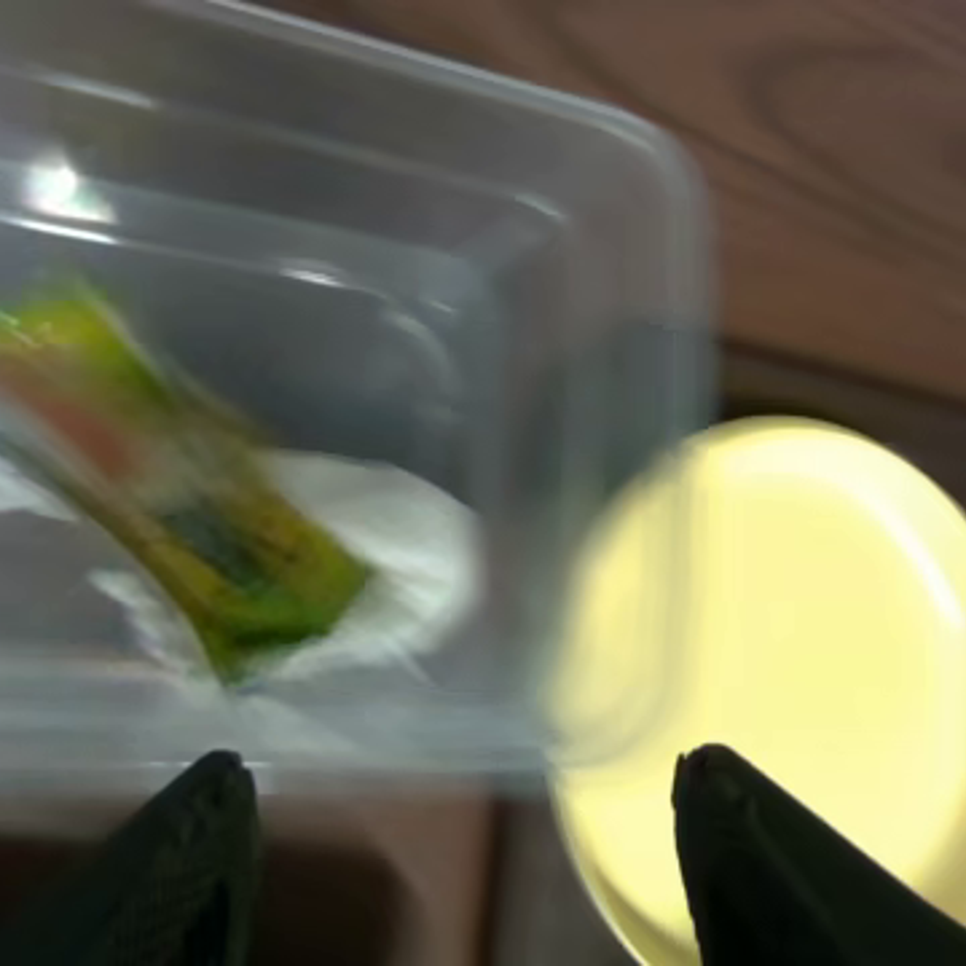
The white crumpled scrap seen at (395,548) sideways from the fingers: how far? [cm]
left 1.5 centimetres
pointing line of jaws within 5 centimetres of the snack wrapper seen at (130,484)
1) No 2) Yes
1
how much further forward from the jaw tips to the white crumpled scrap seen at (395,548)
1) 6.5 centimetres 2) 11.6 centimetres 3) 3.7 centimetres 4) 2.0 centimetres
2
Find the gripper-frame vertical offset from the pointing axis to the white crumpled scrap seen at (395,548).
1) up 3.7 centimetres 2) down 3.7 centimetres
2
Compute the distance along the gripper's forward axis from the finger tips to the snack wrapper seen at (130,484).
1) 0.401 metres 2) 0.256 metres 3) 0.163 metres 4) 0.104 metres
4
